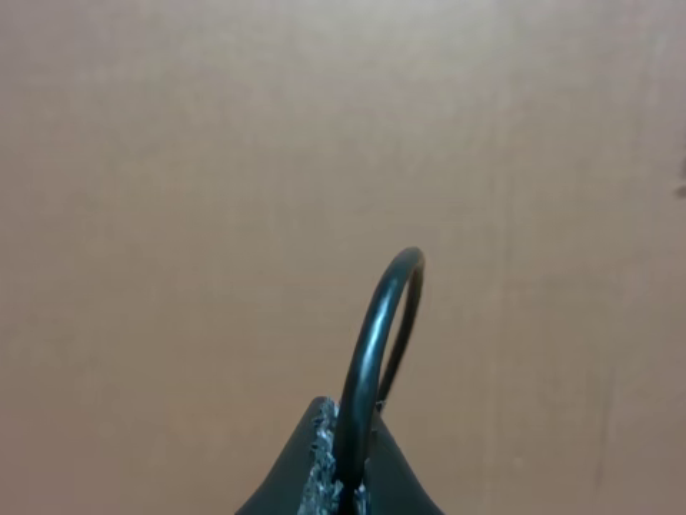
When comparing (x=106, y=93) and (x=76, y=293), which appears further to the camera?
(x=76, y=293)

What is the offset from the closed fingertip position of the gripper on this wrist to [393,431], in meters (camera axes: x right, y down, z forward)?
(0.056, 0.158, 0.415)

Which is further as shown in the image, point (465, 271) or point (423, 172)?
point (465, 271)

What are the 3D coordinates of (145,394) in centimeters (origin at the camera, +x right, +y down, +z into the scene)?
(-20.7, 14.3, 48.6)

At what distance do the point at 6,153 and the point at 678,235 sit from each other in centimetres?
64.8

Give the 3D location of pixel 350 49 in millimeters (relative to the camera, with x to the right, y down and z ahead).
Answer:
(7, -180, 401)

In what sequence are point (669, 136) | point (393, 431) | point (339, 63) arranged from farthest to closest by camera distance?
point (393, 431) → point (669, 136) → point (339, 63)

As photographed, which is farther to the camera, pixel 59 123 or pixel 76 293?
pixel 76 293

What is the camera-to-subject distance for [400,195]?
43.9 cm

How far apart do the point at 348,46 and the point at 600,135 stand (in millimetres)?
249

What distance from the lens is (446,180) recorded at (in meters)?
0.437

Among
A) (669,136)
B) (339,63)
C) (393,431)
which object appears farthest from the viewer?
(393,431)

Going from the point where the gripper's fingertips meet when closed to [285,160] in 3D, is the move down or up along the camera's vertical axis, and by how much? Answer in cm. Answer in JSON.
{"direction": "up", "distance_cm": 12.3}

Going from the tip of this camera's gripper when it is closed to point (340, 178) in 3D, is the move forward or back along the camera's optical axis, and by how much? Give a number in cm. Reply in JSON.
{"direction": "forward", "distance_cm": 33.8}

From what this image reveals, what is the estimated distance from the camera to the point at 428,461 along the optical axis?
52.1 cm

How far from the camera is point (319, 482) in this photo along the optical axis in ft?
0.207

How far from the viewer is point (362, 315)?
47.1cm

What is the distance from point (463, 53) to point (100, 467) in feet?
1.835

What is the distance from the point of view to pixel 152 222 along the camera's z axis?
1.446 ft

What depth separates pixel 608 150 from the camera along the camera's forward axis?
1.421ft

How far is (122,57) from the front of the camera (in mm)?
402

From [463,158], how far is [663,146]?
7.61 inches

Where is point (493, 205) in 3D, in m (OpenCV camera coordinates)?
(0.145, -0.050, 0.445)

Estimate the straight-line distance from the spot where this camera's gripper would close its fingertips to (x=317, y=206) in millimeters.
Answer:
355

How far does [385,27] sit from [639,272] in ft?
1.150

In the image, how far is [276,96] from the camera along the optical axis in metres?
0.413

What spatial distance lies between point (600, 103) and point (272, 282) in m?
0.351
